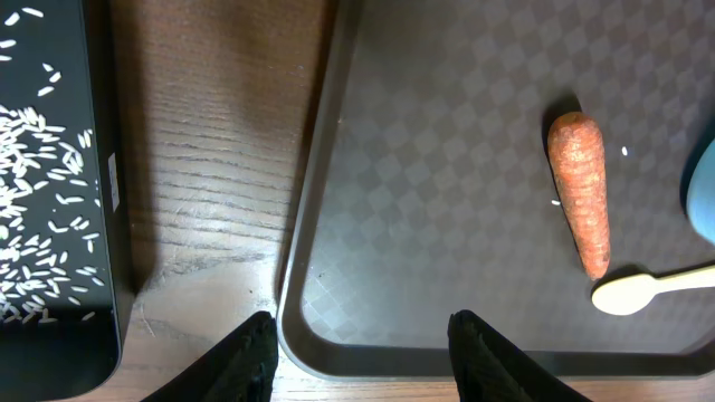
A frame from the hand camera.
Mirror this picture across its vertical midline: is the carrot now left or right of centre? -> left
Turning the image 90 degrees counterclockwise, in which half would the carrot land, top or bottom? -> top
